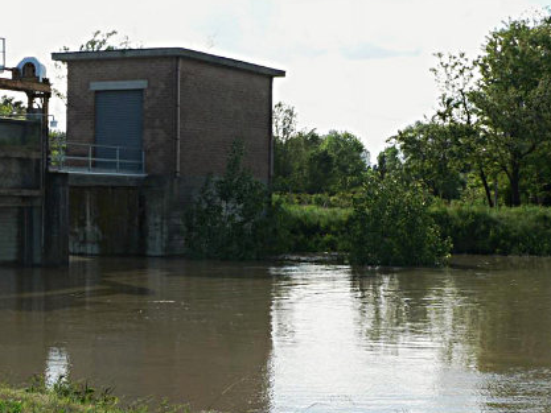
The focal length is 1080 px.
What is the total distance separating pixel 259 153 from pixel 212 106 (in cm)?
436

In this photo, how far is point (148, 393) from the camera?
1387cm

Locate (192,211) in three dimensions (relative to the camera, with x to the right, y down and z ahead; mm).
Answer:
(-3196, 203, 41314)

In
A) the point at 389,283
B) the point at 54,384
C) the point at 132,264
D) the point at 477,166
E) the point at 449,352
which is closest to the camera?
the point at 54,384

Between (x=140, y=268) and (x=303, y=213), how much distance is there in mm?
12151

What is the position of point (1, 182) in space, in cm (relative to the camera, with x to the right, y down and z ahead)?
(-847, -74, 3291)

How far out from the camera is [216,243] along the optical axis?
4088 centimetres

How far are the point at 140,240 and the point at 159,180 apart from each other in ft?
8.91

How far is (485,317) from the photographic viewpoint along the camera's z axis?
76.4 ft

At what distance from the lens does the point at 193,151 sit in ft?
136

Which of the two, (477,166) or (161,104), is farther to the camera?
(477,166)

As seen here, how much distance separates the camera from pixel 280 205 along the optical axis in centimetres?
4368

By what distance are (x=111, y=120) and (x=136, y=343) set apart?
24037 millimetres

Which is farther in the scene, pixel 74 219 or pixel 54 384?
pixel 74 219

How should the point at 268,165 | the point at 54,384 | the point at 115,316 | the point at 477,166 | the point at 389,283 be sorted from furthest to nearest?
the point at 477,166 > the point at 268,165 > the point at 389,283 > the point at 115,316 > the point at 54,384

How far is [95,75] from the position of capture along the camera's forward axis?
136 feet

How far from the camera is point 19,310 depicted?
23233 mm

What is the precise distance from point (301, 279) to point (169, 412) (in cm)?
2031

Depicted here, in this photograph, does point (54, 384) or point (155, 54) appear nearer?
point (54, 384)

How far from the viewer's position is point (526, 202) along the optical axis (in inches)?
2481

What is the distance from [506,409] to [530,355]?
16.1ft

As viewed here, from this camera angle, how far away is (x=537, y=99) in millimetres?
55060

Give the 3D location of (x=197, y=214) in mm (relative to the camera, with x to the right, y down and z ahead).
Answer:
(-2991, 304, 41298)
